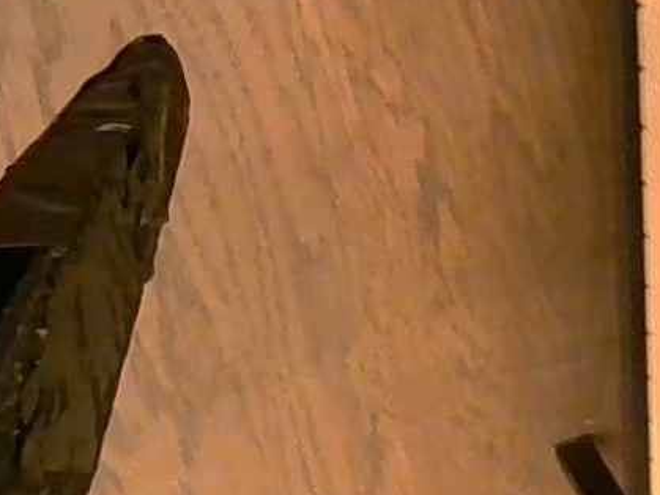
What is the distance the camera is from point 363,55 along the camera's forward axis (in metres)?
0.422

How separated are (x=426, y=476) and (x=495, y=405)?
53 millimetres

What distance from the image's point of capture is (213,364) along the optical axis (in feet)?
1.588

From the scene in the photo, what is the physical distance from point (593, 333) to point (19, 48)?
30.4 cm

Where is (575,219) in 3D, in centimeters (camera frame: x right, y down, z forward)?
(11.9, -1.3, 48.1)

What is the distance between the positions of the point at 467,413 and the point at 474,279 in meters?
0.080

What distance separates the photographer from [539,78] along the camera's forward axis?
1.448ft

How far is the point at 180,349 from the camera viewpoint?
1.564ft

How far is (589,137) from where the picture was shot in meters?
0.460

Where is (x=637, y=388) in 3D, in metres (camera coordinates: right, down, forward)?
(0.125, 0.058, 0.407)

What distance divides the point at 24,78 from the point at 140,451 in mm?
189

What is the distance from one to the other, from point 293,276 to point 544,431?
0.174 meters

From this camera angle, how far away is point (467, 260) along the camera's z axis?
18.99 inches

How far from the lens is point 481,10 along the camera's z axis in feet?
1.380

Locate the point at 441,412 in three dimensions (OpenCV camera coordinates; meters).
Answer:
(0.058, 0.083, 0.524)

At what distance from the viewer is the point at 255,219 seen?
1.482 ft

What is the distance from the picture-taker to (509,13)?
423 millimetres
